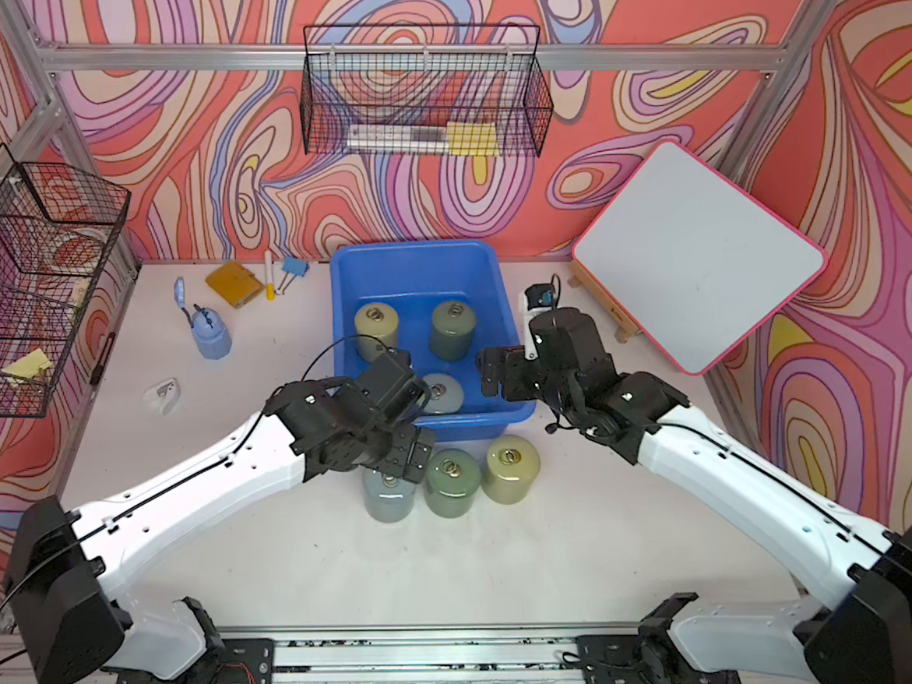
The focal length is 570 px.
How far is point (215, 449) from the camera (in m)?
0.49
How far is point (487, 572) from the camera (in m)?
0.83
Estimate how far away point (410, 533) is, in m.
0.86
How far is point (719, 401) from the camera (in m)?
1.03
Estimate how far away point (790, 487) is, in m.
0.46
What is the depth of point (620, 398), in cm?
56.3
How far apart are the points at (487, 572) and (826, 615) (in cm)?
45.7
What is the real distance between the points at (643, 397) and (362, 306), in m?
0.56
